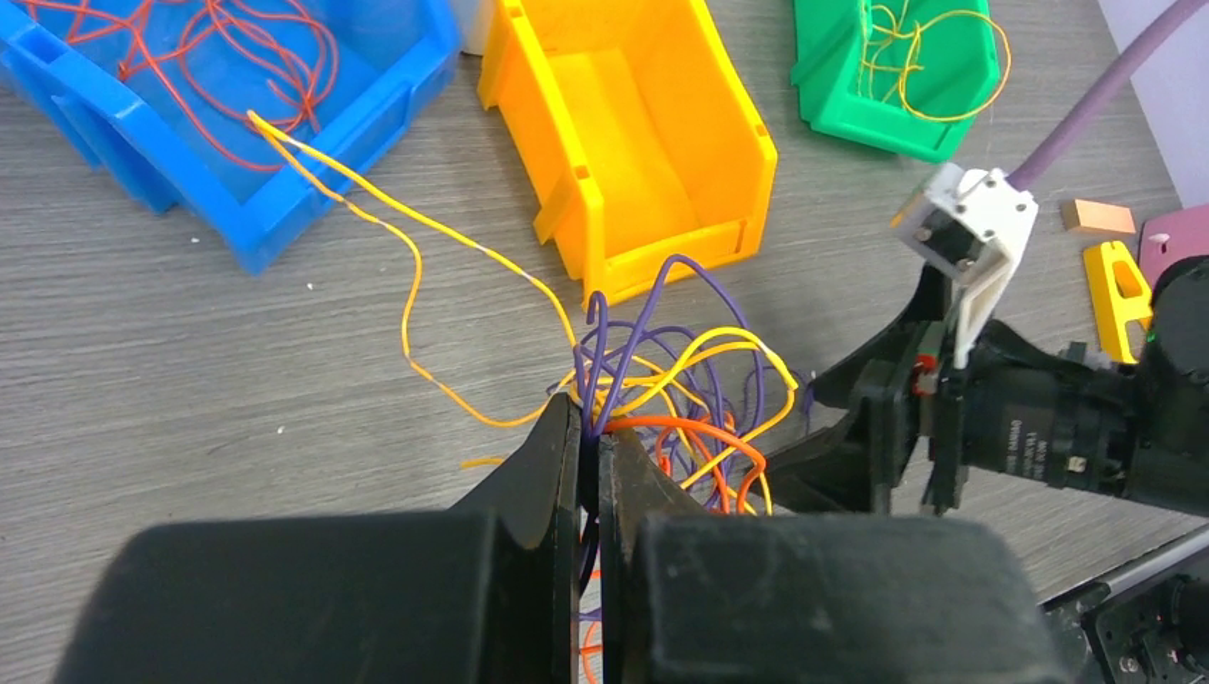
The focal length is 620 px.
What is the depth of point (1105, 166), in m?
0.589
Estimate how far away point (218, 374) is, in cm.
28.6
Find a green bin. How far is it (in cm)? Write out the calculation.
Pixel: (856, 121)
Opposite edges: (791, 81), (998, 81)
Span in the image = 998 - 791 = 207 px
Actual span ≈ 13.8 cm
Distance = focal length · actual span / span in the image = 620 · 13.8 / 207 = 41.3 cm
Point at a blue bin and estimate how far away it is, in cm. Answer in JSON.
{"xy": [264, 234], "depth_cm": 25.5}
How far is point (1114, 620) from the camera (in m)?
0.433
